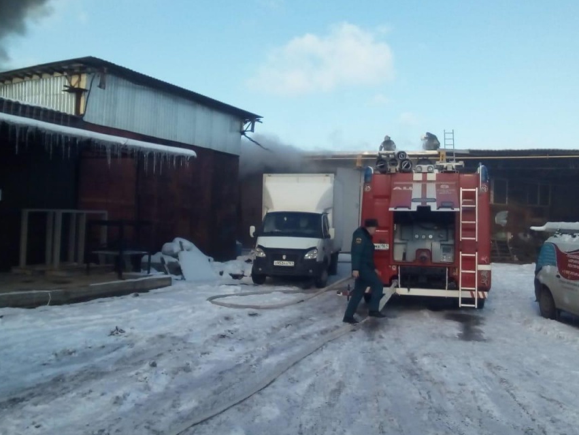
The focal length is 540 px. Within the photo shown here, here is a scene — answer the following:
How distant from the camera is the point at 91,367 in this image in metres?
6.60

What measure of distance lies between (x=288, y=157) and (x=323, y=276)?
1460 centimetres

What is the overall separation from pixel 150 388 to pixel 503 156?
74.8ft

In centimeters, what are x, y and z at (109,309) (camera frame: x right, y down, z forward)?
(-344, 176, 1034)

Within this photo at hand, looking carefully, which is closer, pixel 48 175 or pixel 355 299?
pixel 355 299

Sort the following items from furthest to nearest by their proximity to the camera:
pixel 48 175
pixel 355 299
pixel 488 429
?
pixel 48 175, pixel 355 299, pixel 488 429

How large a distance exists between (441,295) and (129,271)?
8617mm

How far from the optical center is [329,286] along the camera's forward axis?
14.1 metres

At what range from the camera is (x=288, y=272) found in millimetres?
13990

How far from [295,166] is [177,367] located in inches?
888

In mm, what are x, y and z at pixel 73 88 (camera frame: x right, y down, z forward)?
(-6229, -3733, 15469)

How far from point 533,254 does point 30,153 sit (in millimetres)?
22750

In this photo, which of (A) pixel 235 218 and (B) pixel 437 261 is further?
(A) pixel 235 218

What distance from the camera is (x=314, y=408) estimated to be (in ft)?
18.0

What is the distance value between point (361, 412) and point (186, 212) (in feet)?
49.3

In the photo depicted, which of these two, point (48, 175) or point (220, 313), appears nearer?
point (220, 313)

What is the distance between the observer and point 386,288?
1125 cm

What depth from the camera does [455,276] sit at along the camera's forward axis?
11.3m

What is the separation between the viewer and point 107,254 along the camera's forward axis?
52.2ft

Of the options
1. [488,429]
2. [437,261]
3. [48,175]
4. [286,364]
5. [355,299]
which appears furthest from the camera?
[48,175]

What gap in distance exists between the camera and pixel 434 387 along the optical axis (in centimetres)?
629

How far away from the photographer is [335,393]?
5.96 meters

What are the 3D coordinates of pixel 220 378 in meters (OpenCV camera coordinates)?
(-0.81, 1.90, 6.39)
